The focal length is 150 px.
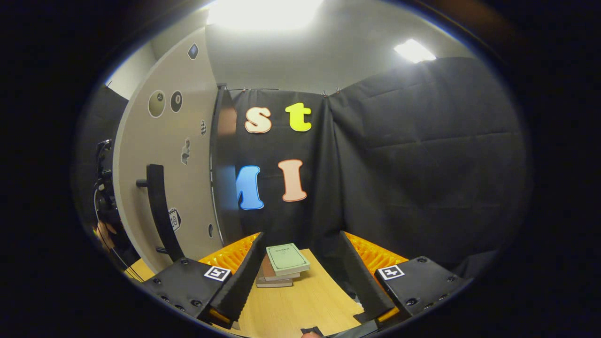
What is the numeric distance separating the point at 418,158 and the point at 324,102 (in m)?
0.842

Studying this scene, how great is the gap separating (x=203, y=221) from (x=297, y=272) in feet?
1.521

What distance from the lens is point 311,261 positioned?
65.6cm

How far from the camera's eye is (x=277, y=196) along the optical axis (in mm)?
848

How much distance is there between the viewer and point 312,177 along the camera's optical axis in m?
0.936

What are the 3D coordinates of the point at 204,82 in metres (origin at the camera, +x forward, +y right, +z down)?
(0.259, -0.251, -0.265)

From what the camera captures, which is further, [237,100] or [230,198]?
[237,100]

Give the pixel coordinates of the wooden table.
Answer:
[300,305]

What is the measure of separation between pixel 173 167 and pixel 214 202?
0.218m

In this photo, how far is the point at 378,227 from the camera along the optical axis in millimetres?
670

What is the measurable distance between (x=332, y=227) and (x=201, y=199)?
810 mm

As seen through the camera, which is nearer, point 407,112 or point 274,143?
point 407,112

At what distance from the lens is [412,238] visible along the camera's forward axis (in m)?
0.501

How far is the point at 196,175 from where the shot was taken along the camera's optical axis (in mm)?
273

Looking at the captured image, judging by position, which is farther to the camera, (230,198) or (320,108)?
(320,108)

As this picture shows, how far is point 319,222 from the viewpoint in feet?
2.954

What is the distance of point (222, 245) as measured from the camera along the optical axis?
1.164 feet

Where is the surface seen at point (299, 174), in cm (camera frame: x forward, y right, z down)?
(91.0, -0.6, 1.4)
